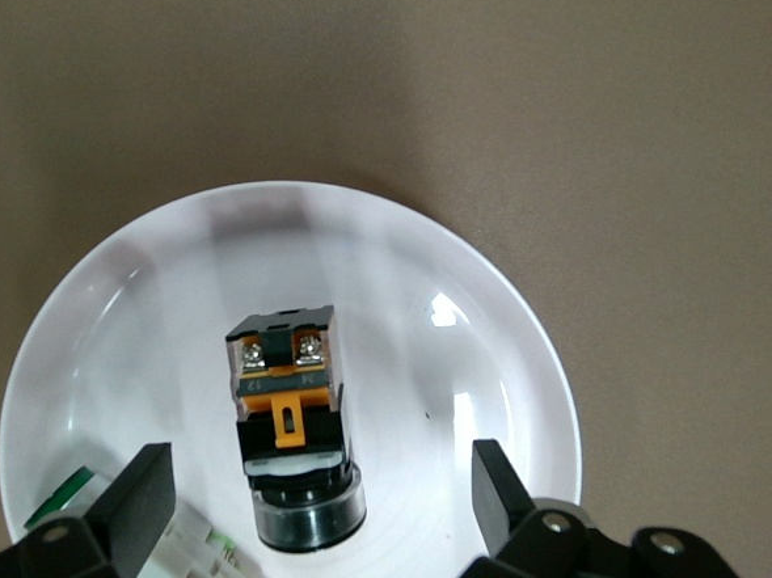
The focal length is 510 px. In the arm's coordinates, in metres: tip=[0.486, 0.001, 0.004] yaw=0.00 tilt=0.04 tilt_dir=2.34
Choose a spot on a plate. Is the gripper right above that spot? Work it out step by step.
Plate: pixel (458, 290)
Where the gripper would land: (322, 450)
Gap right in the picture ≈ 0.044 m
Gap up in the picture ≈ 0.051 m
Picture right, in the arm's axes = (cos(yaw), sin(yaw)) = (cos(0.00), sin(0.00)) = (1.000, 0.000)
Picture up, in the arm's axes = (-sin(yaw), cos(yaw)) = (0.000, 1.000)
Move = gap right · picture right + gap up · picture up = 0.044 · (1.000, 0.000) + 0.051 · (0.000, 1.000) = (0.044, 0.051) m
New position = tip + move = (0.486, 0.001) + (0.044, 0.051) = (0.530, 0.052) m
Length of the move = √(0.044² + 0.051²) = 0.067 m
Lined up (within 0.02 m)? 0.067 ≥ 0.02, so no
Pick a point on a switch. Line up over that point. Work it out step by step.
Switch: pixel (286, 408)
Where the gripper would land: (322, 450)
Gap right in the picture ≈ -0.007 m
Gap up in the picture ≈ 0.023 m
Picture right, in the arm's axes = (cos(yaw), sin(yaw)) = (cos(0.00), sin(0.00)) = (1.000, 0.000)
Picture up, in the arm's axes = (-sin(yaw), cos(yaw)) = (0.000, 1.000)
Move = gap right · picture right + gap up · picture up = -0.007 · (1.000, 0.000) + 0.023 · (0.000, 1.000) = (-0.007, 0.023) m
New position = tip + move = (0.486, 0.001) + (-0.007, 0.023) = (0.479, 0.024) m
Length of the move = √((-0.007)² + 0.023²) = 0.024 m
Lined up before moving (within 0.02 m)? 0.024 ≥ 0.02, so no
